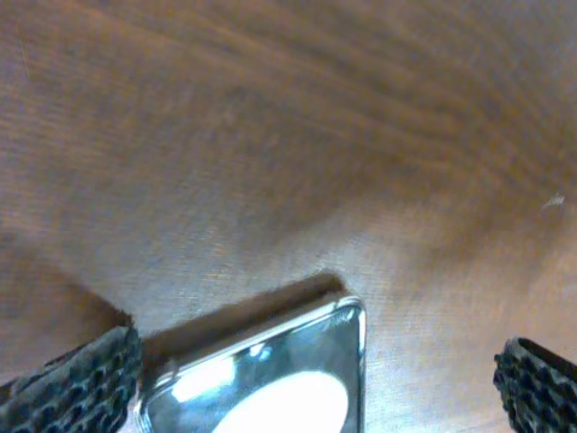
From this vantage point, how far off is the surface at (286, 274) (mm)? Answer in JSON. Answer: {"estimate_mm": 117}
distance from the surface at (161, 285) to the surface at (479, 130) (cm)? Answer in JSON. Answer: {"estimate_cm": 11.4}
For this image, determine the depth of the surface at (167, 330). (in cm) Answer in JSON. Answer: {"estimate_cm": 10.6}
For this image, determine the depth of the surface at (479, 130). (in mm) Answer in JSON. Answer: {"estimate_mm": 133}
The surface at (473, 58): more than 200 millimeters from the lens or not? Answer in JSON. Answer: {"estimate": false}
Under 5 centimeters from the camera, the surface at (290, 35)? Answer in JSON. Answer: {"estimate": false}
